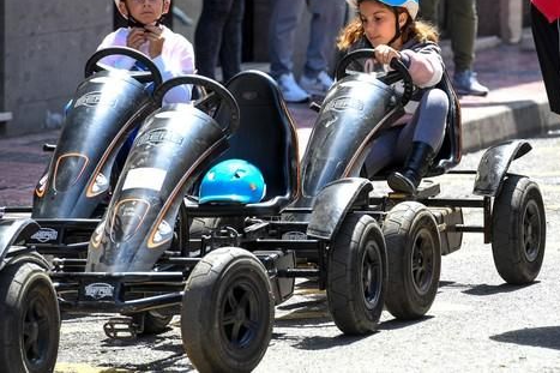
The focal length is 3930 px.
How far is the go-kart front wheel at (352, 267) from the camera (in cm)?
1262.5
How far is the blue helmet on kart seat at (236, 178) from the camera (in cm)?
1303.1
